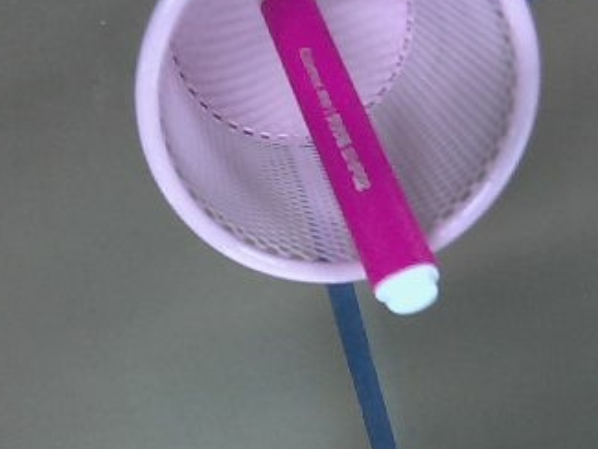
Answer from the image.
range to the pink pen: 0.206 meters
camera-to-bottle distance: Not in the image
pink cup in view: YES
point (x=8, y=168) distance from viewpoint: 0.283 meters
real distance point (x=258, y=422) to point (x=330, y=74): 0.171 meters
